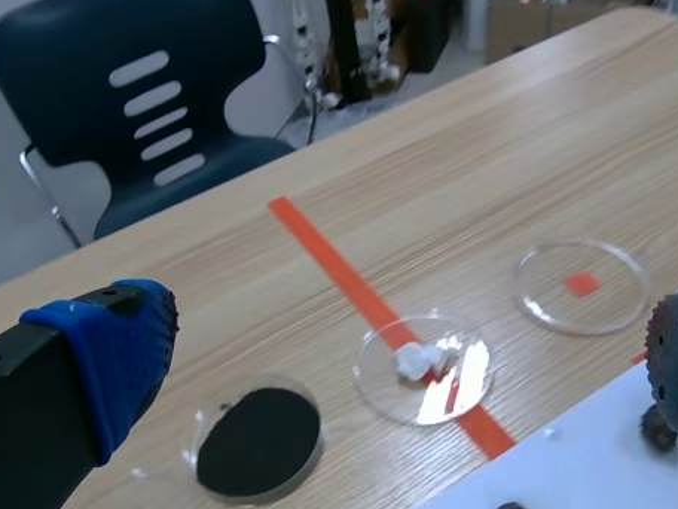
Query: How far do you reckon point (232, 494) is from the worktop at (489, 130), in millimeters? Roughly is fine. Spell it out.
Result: four hundred seventeen millimetres
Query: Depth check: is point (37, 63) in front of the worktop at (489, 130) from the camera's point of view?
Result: no
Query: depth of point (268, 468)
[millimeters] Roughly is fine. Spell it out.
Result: three hundred thirty-six millimetres
